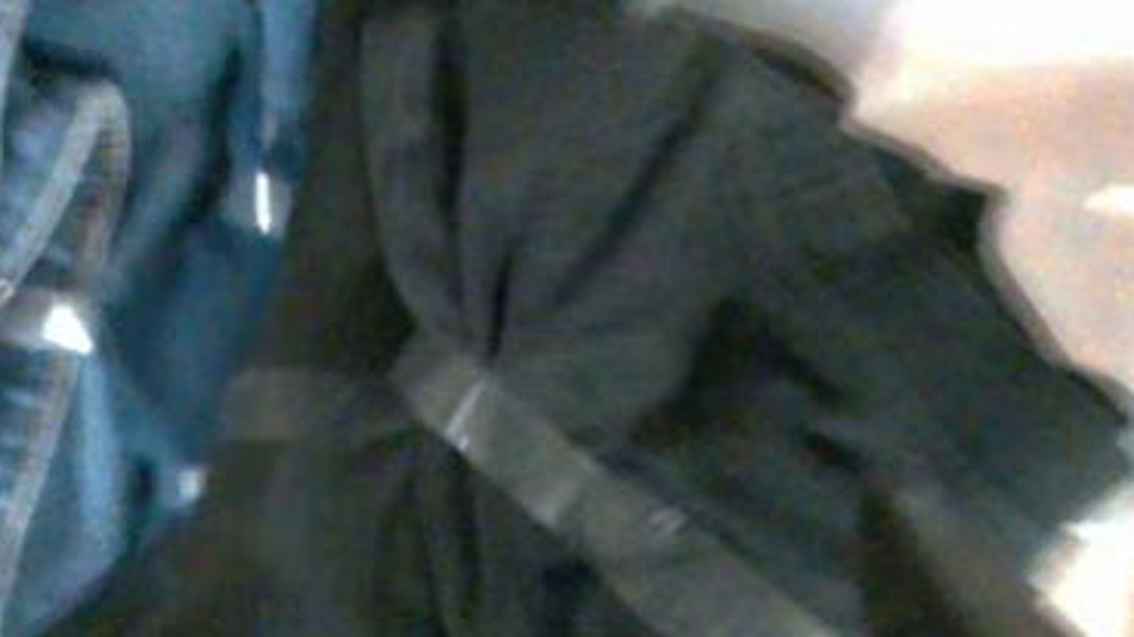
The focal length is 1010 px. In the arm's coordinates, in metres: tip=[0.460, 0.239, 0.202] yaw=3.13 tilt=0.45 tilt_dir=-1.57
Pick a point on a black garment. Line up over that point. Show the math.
Black garment: at (600, 211)
Spot straight below the gripper: (515, 420)
Offset right in the image: about 0.014 m
Offset up in the image: about 0.031 m
Image right, in the arm's axes = (cos(yaw), sin(yaw)) = (cos(3.13), sin(3.13)) = (-1.000, 0.012)
Image up, in the arm's axes = (-sin(yaw), cos(yaw)) = (-0.012, -1.000)
Move = offset right * image right + offset up * image up = 0.014 * (-1.000, 0.012) + 0.031 * (-0.012, -1.000) = (-0.014, -0.031) m
New position = tip + move = (0.460, 0.239) + (-0.014, -0.031) = (0.446, 0.208) m
Distance to move = sqrt((-0.014)^2 + (-0.031)^2) = 0.034 m
Lined up already (within 0.02 m)? 0.034 >= 0.02, so no
